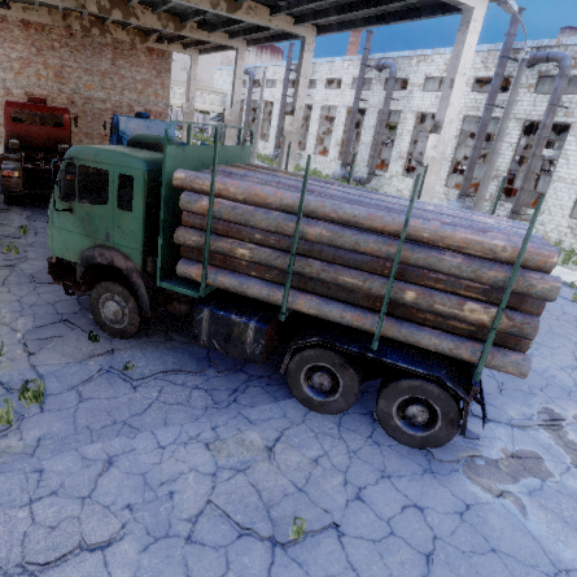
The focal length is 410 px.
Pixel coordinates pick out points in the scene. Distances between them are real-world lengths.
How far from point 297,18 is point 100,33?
14.0m

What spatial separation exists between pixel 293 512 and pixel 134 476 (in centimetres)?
213

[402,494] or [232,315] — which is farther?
[232,315]

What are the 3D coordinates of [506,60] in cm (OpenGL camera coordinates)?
(1348, 1425, -2577)

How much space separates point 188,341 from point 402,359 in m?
4.46

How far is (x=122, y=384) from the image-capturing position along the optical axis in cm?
715

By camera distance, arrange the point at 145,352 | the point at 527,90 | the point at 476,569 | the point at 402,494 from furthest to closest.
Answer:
the point at 527,90, the point at 145,352, the point at 402,494, the point at 476,569

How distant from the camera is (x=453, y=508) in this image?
595cm

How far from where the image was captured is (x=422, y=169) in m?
10.5

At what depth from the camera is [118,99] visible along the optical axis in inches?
949

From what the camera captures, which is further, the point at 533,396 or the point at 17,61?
the point at 17,61

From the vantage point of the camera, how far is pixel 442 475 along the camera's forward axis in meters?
6.51

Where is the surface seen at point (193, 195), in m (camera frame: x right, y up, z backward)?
(-1.55, 1.53, -6.62)

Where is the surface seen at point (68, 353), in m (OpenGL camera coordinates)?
(-4.15, -1.20, -7.67)

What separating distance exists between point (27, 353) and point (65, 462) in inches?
115

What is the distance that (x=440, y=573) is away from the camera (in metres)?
4.98

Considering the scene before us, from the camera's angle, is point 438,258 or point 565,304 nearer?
point 438,258

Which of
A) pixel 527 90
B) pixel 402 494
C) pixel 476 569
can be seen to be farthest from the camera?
pixel 527 90

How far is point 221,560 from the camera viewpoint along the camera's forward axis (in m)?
4.71

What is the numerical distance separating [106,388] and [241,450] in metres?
2.60

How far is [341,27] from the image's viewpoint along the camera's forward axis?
13582 mm

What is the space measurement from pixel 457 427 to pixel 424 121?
54843mm

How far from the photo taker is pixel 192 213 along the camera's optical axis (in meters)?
6.76
